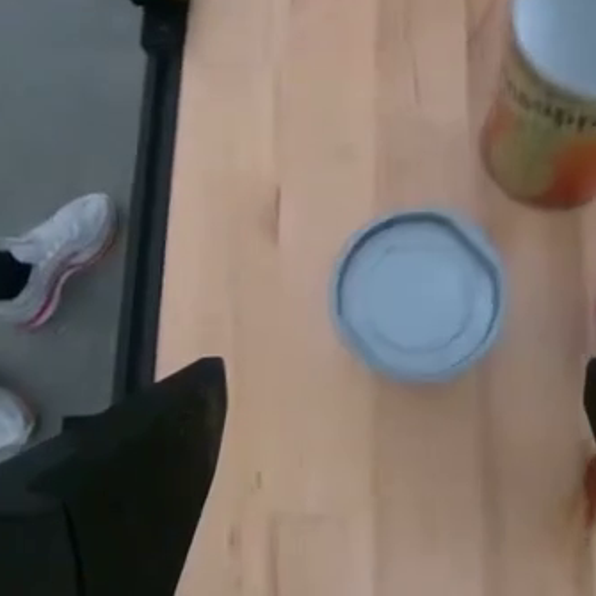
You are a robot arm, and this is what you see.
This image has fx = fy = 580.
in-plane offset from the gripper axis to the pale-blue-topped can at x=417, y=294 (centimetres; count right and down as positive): [1.0, 2.3]
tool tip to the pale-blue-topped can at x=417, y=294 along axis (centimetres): 9.8
